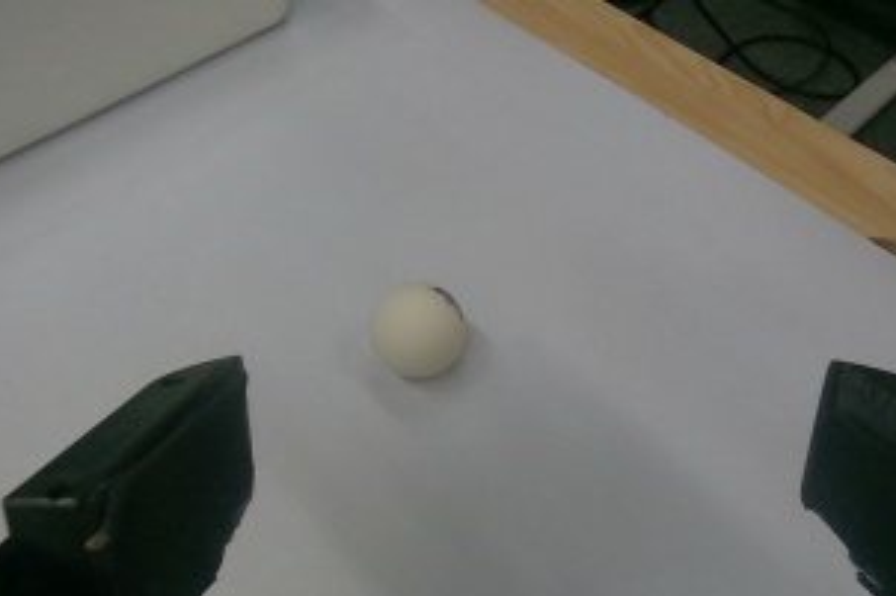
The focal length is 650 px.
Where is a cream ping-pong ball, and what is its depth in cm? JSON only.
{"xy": [416, 321], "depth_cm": 25.4}
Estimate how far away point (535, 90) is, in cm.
38.8
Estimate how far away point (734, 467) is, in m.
0.274
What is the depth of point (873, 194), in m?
0.384
